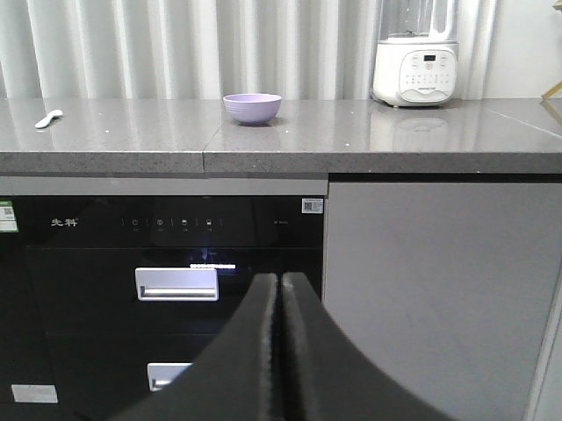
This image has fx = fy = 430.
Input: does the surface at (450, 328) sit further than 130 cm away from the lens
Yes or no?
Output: no
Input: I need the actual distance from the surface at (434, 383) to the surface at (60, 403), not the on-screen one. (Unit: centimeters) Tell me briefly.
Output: I'd say 84.1 cm.
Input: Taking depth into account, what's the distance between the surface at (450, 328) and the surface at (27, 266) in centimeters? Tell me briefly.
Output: Just about 86.1 cm.
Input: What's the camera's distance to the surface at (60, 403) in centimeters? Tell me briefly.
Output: Depth: 100.3 cm.
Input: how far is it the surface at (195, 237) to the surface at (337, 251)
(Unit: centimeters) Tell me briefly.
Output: I get 27.7 cm.
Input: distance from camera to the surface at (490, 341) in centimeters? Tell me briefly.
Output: About 91.5 cm from the camera.
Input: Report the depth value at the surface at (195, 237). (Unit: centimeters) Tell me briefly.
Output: Roughly 84.5 cm from the viewpoint.
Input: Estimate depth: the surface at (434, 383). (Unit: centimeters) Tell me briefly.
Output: Roughly 96.1 cm from the viewpoint.
